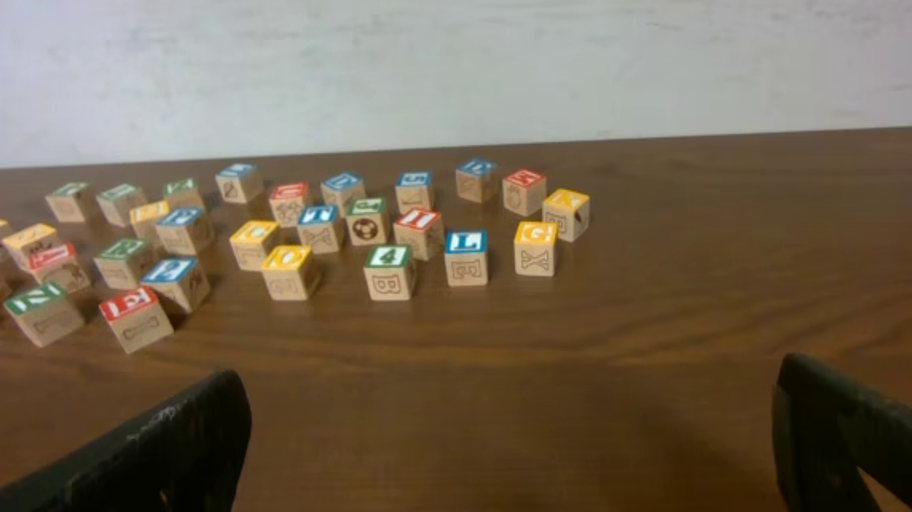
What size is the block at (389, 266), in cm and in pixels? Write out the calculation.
Physical size: about 4.0 cm
Edge pixels: (389, 246), (389, 300)
Apparent size = 300 - 246 = 54 px
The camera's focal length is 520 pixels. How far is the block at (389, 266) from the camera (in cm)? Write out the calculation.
Depth = focal length * physical size / apparent size = 520 * 4.0 / 54 = 38.5 cm
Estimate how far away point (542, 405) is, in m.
0.30
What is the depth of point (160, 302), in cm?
37.6
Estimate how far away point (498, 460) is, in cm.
27.0
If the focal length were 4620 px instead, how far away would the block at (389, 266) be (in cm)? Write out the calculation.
Depth = focal length * physical size / apparent size = 4620 * 4.0 / 54 = 342.2 cm
